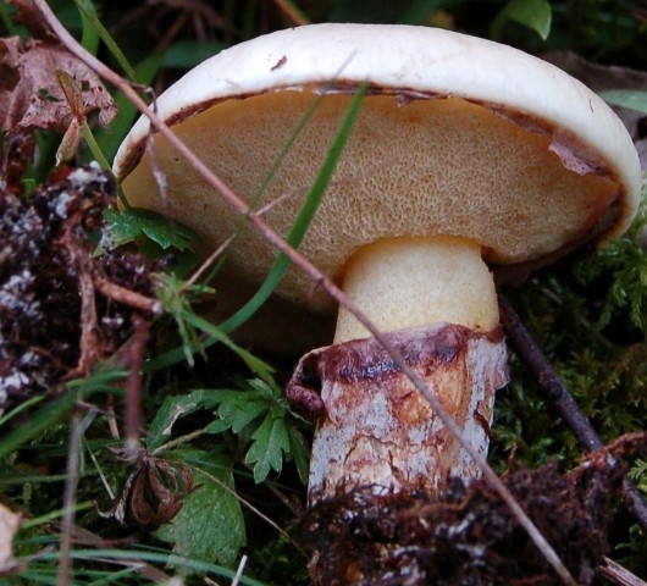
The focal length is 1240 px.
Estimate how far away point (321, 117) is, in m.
0.206
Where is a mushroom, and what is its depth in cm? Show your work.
Position in the image: (396, 215)
Edges: (311, 28), (484, 453)
Apparent size = √((484 - 311)² + (453 - 28)²) = 459 px
True size ≈ 8.0 cm
Depth = focal length · true size / apparent size = 1240 · 8.0 / 459 = 21.6 cm
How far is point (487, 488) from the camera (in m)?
0.193
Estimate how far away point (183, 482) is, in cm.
22.1
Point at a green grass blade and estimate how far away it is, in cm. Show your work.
Position in the image: (292, 233)
Edges: (155, 370), (365, 89)
Apparent size = √((365 - 155)² + (370 - 89)²) = 351 px
True size ≈ 5.8 cm
Depth = focal length · true size / apparent size = 1240 · 5.8 / 351 = 20.5 cm
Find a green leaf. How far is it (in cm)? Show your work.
Position in the image: (208, 513)
Edges: (205, 560), (210, 454)
Apparent size = √((210 - 205)² + (560 - 454)²) = 106 px
True size ≈ 1.9 cm
Depth = focal length · true size / apparent size = 1240 · 1.9 / 106 = 22.2 cm
